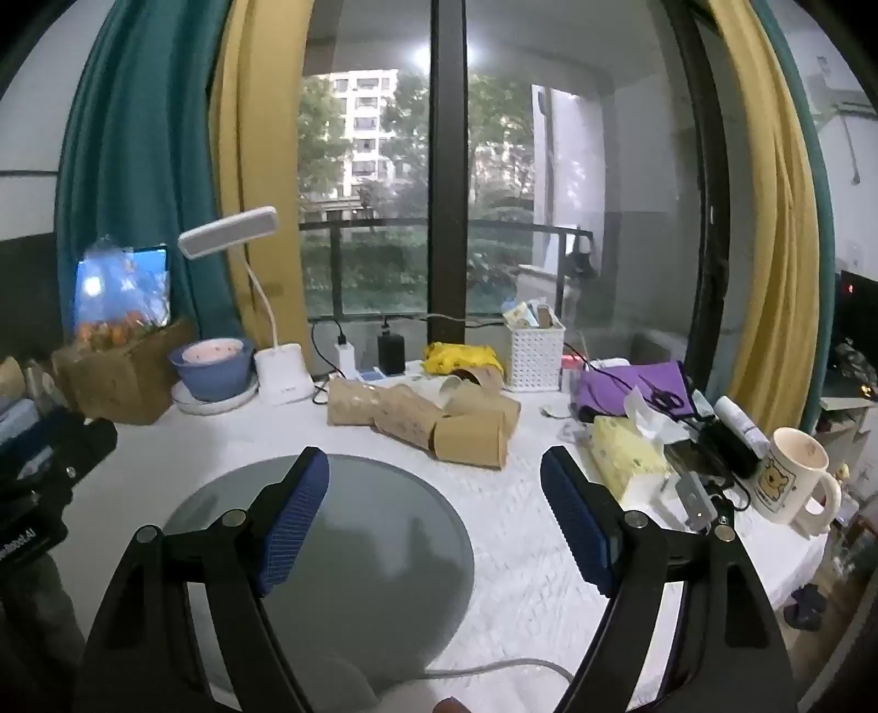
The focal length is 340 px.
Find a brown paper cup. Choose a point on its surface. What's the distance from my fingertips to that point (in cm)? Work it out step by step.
Where the fingertips would meet: at (437, 451), depth ≈ 12.9 cm
Brown paper cup: at (473, 439), depth ≈ 36.0 cm
Forward = object depth − fingertip depth = 36.0 − 12.9 = 23.1 cm
Right of the fingertips ≈ 4.1 cm
Down from the fingertips ≈ 5.2 cm
Distance = √(forward² + right² + down²) = √(23.1² + 4.1² + 5.2²) = 24.0 cm
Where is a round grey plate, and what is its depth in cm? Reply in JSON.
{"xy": [373, 598], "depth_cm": 21.3}
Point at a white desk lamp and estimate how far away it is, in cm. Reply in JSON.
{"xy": [285, 379], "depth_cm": 55.8}
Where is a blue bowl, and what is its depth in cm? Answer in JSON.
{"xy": [212, 382], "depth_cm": 46.3}
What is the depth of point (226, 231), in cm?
36.2
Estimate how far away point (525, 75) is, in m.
0.545
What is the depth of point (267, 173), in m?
0.441
